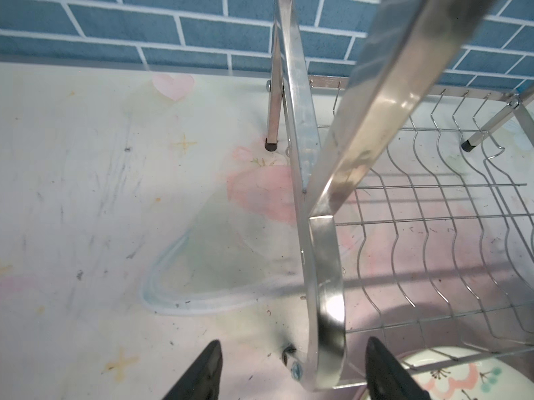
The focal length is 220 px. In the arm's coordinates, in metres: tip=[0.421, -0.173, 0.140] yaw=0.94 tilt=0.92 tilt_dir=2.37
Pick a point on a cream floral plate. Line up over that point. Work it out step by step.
Cream floral plate: at (465, 374)
Where the gripper would land: (264, 340)
Gap right in the image ≈ 0.167 m
Gap up in the image ≈ -0.025 m
Image right, in the arm's axes = (cos(yaw), sin(yaw)) = (cos(0.94), sin(0.94)) = (0.590, 0.808)
Image up, in the arm's axes = (-sin(yaw), cos(yaw)) = (-0.808, 0.590)
Move = gap right × image right + gap up × image up = 0.167 × (0.590, 0.808) + (-0.025) × (-0.808, 0.590) = (0.119, 0.120) m
Target = tip + move = (0.421, -0.173) + (0.119, 0.120) = (0.540, -0.053) m
Distance to move = √(0.119² + 0.120²) = 0.169 m
Lined up before moving (within 0.02 m)? 0.169 ≥ 0.02, so no
